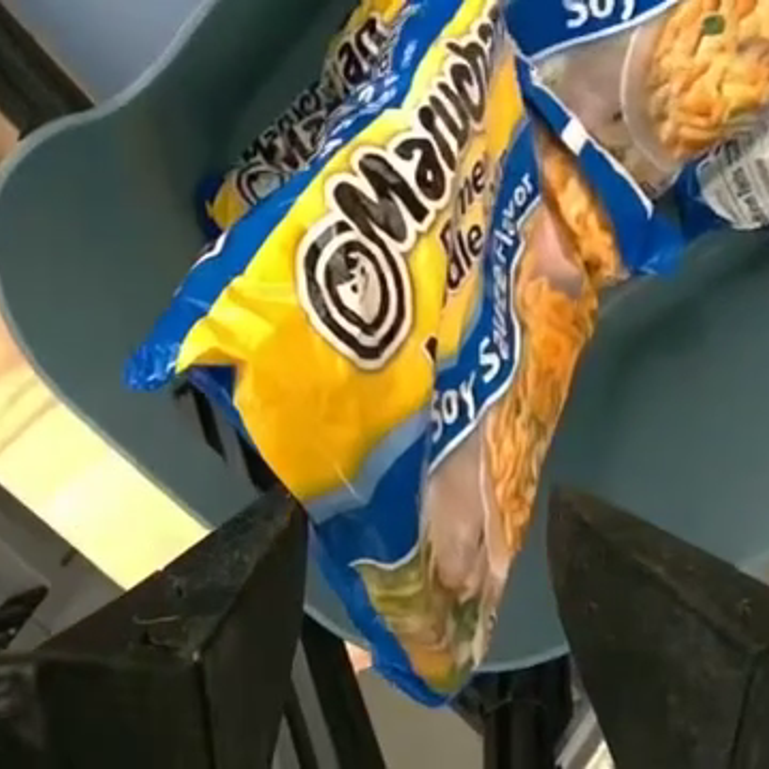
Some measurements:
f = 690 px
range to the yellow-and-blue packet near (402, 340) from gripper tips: 0.027 meters
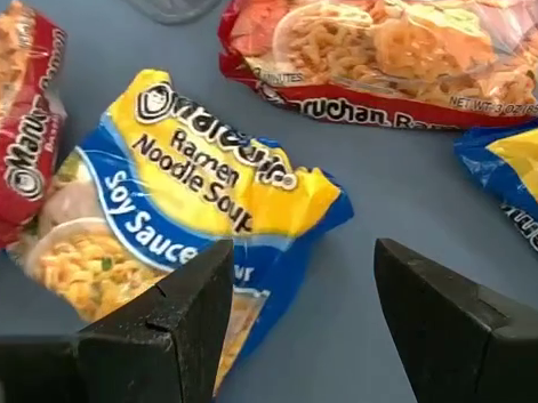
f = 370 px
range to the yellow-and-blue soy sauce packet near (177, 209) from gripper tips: 0.056 meters
